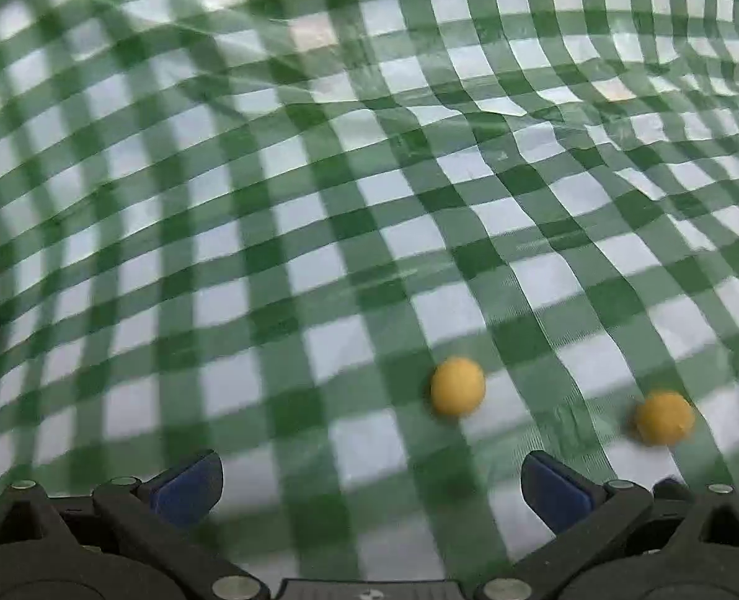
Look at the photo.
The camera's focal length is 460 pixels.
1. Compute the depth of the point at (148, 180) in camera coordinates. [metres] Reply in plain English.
The z-distance from the camera to the point at (148, 180) is 0.339 m.
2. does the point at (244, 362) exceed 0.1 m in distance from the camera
yes
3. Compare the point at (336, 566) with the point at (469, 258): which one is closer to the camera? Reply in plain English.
Comparing the point at (336, 566) and the point at (469, 258), the smaller distance from the camera belongs to the point at (336, 566).
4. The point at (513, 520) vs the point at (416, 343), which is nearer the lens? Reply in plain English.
The point at (513, 520) and the point at (416, 343) differ in depth, and the closer of them is the point at (513, 520).
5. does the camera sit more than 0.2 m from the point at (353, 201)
yes
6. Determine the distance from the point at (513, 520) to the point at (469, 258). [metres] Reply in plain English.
The distance from the point at (513, 520) to the point at (469, 258) is 0.149 m.
